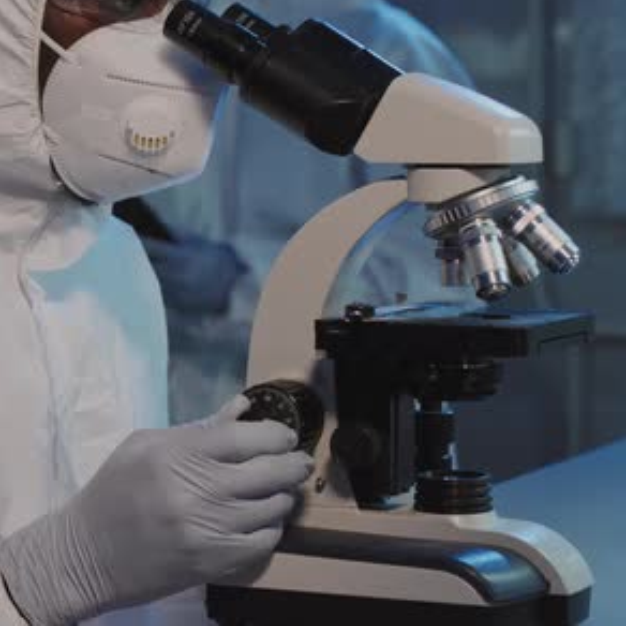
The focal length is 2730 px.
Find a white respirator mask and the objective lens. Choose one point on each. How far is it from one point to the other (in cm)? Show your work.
White respirator mask: pixel (127, 112), depth ≈ 177.6 cm
Objective lens: pixel (485, 260), depth ≈ 155.9 cm
Difference across the image ≈ 22.0 cm
Depth difference = 177.6 − 155.9 = 21.7 cm
Straight-line distance = √(difference across the image² + depth difference²) = √(22.0² + 21.7²) = 30.9 cm
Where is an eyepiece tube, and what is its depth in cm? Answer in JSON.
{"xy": [290, 71], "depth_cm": 164.4}
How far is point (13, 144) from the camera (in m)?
1.776
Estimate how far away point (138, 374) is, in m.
1.954
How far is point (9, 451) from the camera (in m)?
1.763
